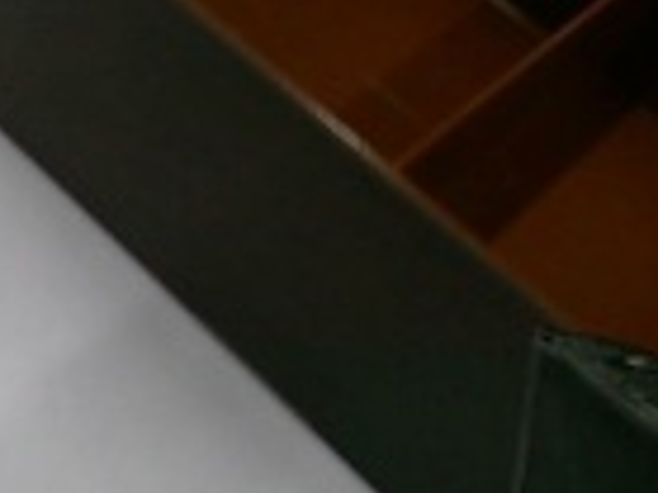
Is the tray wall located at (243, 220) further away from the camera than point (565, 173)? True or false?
false
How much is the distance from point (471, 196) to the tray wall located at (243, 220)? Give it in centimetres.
~5.2cm
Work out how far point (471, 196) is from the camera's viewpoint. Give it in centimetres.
~20.4cm
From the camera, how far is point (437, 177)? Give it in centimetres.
~18.1cm
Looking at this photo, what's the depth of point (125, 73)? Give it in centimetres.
~17.2cm
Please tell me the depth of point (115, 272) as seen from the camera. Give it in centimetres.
~19.7cm
